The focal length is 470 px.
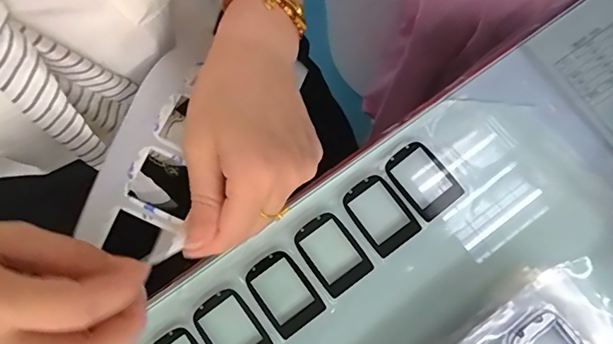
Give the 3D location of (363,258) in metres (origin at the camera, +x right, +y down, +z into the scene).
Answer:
(0.039, 0.059, 0.322)

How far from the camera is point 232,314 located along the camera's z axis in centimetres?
31.4

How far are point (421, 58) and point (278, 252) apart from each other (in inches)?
16.01

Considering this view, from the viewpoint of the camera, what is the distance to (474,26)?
57.1 centimetres

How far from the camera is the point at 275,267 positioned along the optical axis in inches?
12.57

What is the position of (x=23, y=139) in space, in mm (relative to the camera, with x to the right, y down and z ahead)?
(-171, -19, 287)

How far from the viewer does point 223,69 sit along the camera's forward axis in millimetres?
258

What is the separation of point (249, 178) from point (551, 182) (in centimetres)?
22.3

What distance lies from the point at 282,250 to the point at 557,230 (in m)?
0.19

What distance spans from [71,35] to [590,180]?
34.5cm

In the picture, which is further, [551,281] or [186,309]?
[186,309]

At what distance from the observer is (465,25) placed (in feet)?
1.90

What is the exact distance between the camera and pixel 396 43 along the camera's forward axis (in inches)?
27.03

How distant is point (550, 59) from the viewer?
356 mm

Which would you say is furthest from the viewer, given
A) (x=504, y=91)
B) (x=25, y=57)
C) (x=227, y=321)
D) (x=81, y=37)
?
(x=504, y=91)

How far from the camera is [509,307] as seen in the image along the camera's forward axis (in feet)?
0.90

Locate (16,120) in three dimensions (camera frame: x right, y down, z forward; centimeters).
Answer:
(-16.4, -2.9, 26.8)

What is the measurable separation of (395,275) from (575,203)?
0.442 feet

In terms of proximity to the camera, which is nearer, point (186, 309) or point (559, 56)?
point (186, 309)

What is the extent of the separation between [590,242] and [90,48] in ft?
1.10

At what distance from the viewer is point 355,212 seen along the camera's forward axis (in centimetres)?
32.7

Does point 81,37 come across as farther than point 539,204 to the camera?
No

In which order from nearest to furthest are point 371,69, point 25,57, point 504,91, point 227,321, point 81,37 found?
point 25,57
point 81,37
point 227,321
point 504,91
point 371,69
